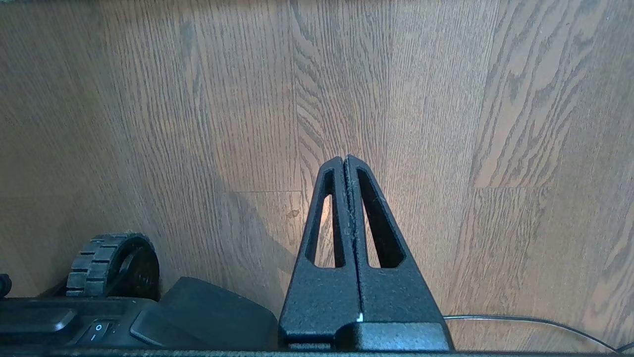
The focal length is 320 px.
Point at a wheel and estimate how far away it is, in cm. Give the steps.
Location: (115, 264)
Endpoints: (73, 263), (158, 266)
Size in the image = √((158 - 73)² + (266 - 263)²) = 85 px
Real size ≈ 12.2 cm
Distance from the camera = focal length · real size / size in the image = 320 · 12.2 / 85 = 45.9 cm
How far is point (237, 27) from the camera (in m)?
0.40
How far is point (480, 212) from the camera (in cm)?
48.3
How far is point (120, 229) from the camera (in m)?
0.53
